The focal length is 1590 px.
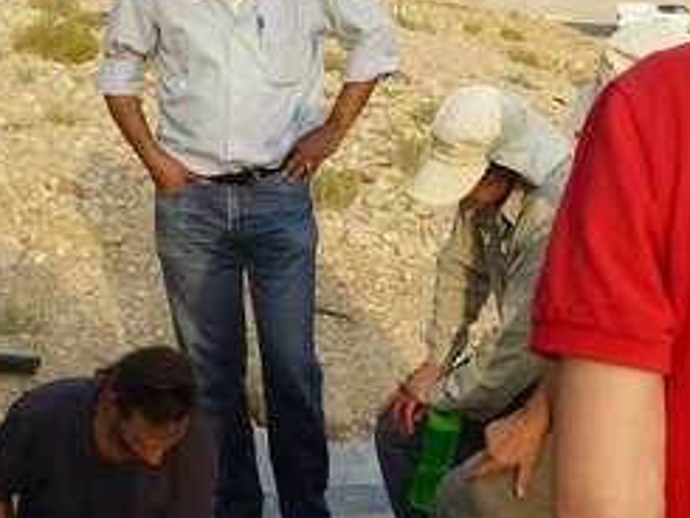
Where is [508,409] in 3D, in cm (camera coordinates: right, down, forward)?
(40, 37, 398)

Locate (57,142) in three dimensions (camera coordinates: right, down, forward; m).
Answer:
(-1.90, -0.77, 10.40)

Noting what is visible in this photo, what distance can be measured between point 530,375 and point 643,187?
2.41m

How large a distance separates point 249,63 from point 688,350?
3304 mm

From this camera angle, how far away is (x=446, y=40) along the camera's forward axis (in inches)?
789

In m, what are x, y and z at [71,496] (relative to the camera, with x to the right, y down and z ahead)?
(-0.72, 0.63, 4.13)

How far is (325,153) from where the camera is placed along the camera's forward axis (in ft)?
15.5

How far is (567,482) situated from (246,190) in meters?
3.21

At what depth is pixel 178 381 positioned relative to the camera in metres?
3.72

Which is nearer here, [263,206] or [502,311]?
[502,311]

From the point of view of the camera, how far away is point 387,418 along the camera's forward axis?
14.6 ft

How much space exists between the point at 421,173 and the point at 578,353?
249cm

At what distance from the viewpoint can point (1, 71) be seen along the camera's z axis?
41.0 ft

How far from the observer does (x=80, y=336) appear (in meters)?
7.22

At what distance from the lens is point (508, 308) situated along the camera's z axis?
381 cm

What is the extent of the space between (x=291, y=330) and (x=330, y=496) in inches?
34.3

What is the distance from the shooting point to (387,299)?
327 inches

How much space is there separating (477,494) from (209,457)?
0.79 metres

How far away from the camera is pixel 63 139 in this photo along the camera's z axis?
10.5m

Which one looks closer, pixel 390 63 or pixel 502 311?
pixel 502 311
